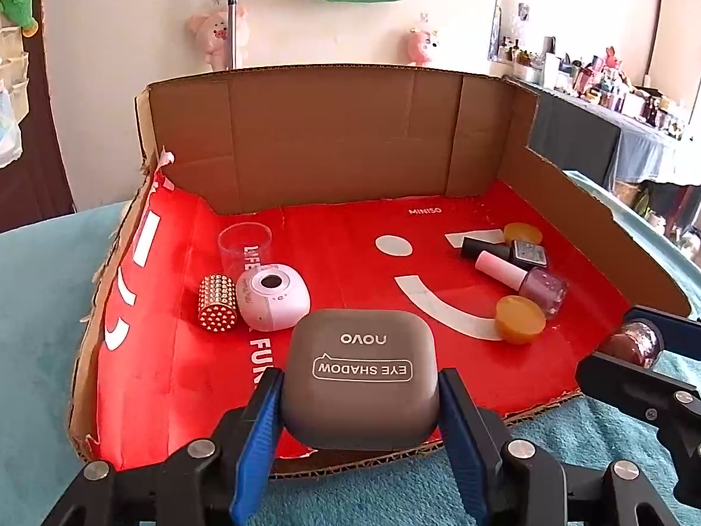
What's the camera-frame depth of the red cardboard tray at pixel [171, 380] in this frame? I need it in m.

around 0.178 m

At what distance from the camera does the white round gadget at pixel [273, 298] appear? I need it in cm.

around 22.1 cm

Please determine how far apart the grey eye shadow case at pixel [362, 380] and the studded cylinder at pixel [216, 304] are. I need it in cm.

around 14.0 cm

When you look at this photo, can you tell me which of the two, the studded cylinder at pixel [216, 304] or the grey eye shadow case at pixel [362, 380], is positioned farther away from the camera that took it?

the studded cylinder

